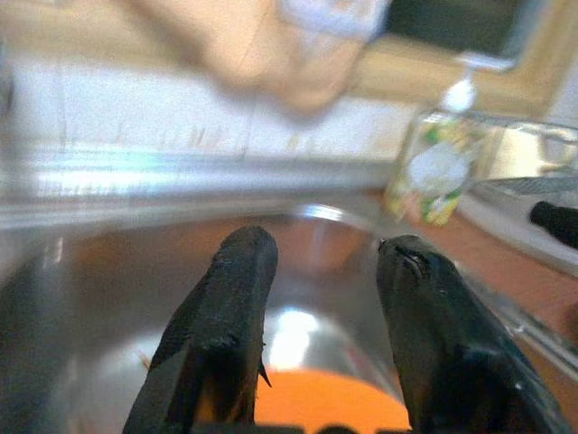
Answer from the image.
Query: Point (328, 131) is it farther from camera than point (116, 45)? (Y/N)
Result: Y.
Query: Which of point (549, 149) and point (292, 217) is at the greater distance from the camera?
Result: Point (549, 149).
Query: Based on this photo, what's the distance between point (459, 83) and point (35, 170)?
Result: 42.7 centimeters.
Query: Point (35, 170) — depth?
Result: 32.2 centimeters.
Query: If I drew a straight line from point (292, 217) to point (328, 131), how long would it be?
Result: 15.6 centimeters.
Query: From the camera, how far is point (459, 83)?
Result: 38.7 centimeters.
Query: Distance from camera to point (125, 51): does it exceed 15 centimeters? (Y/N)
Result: Y.
